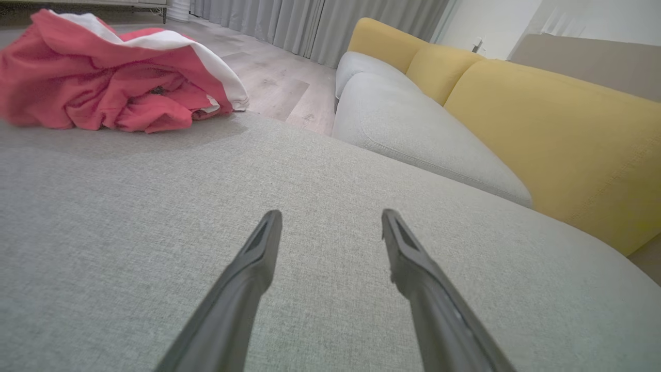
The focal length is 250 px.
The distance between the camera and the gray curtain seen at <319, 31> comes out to three thousand two hundred thirty-six millimetres.
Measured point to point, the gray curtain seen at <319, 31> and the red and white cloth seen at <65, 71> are three thousand six hundred fifty-four millimetres apart.
